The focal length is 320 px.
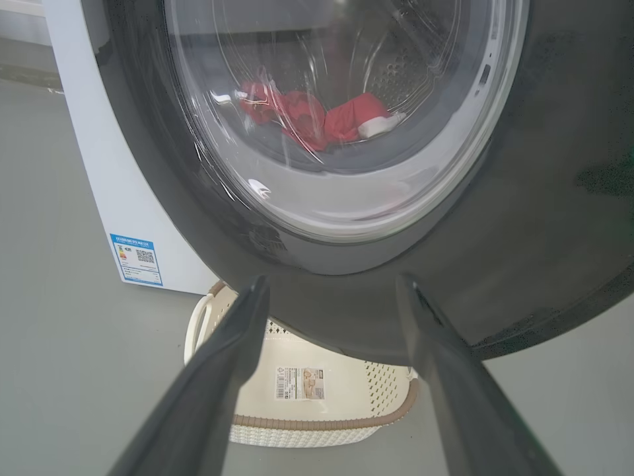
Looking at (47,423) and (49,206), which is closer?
(47,423)

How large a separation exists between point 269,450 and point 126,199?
416 mm

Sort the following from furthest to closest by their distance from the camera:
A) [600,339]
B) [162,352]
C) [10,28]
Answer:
[10,28] → [600,339] → [162,352]

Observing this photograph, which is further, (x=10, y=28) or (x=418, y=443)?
(x=10, y=28)

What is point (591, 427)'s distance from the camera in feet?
1.791

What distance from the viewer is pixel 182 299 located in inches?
24.39

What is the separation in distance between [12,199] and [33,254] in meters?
0.208

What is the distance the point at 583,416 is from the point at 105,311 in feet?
3.002

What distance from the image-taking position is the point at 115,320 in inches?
22.27

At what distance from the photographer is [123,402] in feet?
1.524

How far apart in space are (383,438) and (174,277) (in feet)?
1.450

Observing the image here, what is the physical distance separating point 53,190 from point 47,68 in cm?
66.2

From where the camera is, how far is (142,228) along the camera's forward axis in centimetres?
50.9

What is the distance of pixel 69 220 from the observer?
72.4cm

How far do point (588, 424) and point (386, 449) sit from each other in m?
0.421

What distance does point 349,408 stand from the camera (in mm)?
504

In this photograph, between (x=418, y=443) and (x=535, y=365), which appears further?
(x=535, y=365)

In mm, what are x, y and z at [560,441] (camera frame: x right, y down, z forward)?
(433, 363, 517)

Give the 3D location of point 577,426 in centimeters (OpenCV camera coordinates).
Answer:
(48.8, 35.3, 54.3)

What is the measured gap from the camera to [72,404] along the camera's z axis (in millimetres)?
451

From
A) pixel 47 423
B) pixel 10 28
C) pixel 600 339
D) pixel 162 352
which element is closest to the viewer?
pixel 47 423

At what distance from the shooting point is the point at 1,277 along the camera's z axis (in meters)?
0.590

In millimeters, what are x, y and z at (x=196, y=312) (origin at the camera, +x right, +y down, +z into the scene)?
(-150, 95, 407)
